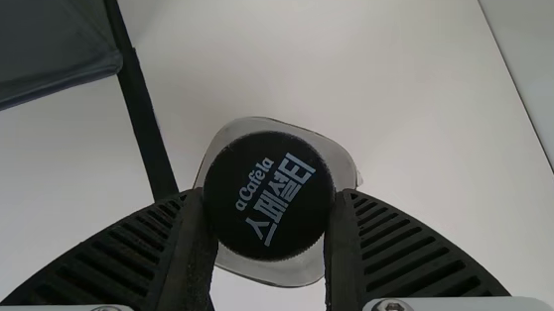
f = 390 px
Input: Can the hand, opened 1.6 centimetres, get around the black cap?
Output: No
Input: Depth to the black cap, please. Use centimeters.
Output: Approx. 11.0 centimetres
